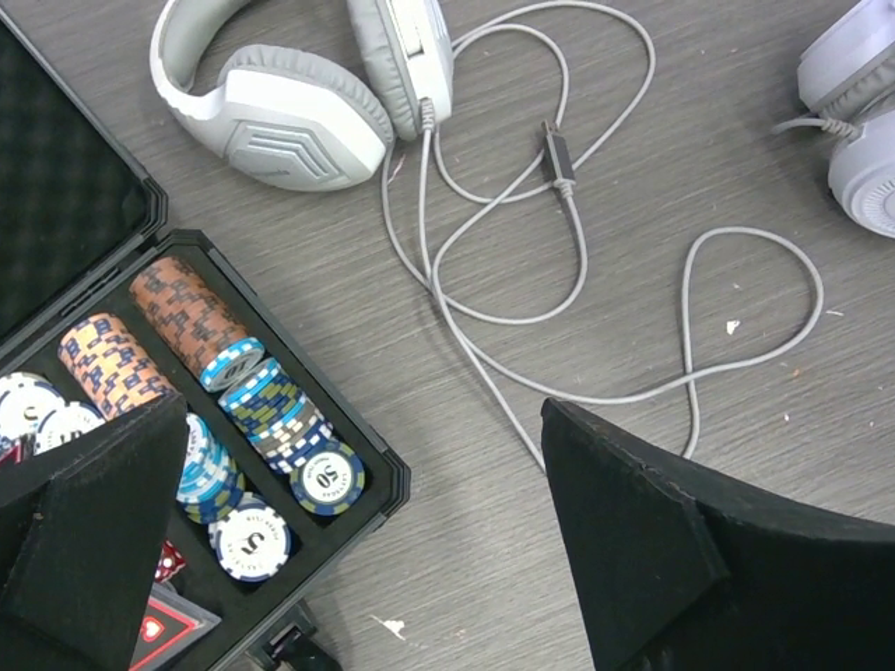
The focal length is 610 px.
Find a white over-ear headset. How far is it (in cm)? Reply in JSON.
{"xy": [288, 119], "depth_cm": 32.8}
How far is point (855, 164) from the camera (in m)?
0.349
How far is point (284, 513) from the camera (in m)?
0.321
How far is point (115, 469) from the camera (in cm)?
10.8
